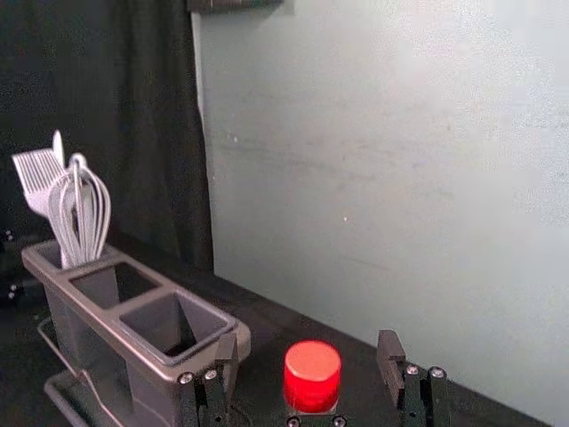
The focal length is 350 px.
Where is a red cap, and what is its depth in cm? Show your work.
Position in the image: (311, 374)
Edge pixels: (283, 377), (340, 377)
Span in pixels = 340 - 283 = 57 px
Actual span ≈ 3.0 cm
Depth = focal length · actual span / span in pixels = 350 · 3.0 / 57 = 18.4 cm
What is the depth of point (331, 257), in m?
0.83
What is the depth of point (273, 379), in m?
0.39
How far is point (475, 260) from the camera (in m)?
0.64
